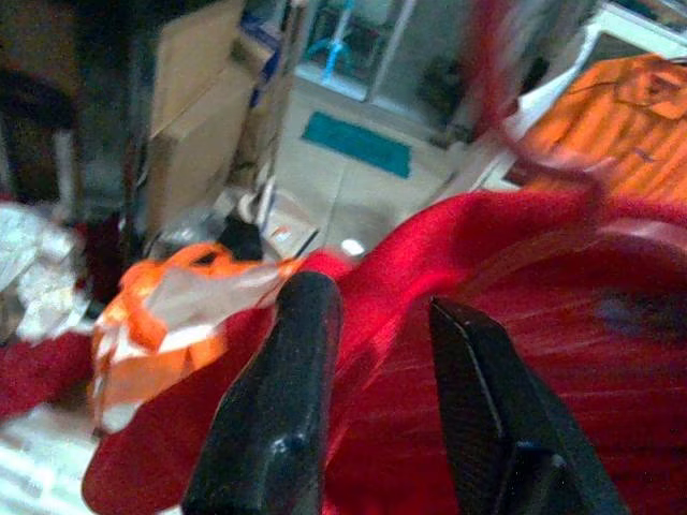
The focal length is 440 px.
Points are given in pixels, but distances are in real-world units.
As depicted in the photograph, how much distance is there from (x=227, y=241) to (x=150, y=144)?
0.30 metres

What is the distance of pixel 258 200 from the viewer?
1262 millimetres

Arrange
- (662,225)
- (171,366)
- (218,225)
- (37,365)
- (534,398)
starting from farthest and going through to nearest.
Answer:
(218,225)
(37,365)
(171,366)
(662,225)
(534,398)

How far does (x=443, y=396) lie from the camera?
88mm

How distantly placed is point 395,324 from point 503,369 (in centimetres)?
4.5

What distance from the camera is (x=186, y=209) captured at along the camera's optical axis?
1.03 meters

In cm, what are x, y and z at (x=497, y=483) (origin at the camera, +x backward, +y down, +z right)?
(-6.4, 3.3, 2.3)

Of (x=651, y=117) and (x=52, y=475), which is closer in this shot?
(x=52, y=475)

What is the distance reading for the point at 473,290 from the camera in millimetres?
130

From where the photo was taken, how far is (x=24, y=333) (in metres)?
0.81

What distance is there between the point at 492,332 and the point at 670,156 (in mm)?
1384

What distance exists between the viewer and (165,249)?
0.94m

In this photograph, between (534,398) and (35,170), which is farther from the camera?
(35,170)

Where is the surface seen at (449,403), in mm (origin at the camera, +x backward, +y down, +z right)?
(-85, 29, 21)

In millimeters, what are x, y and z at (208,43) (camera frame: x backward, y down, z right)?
(-914, -453, -287)

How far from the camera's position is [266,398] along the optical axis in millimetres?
63

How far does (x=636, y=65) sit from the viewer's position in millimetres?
1145

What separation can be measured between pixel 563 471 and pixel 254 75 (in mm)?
1278

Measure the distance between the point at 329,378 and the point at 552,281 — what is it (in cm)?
8.3

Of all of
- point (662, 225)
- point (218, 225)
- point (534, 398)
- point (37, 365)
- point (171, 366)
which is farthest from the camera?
point (218, 225)

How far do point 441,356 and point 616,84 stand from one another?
1383mm

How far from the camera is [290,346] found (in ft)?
0.24

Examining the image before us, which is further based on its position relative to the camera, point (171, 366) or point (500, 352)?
point (171, 366)
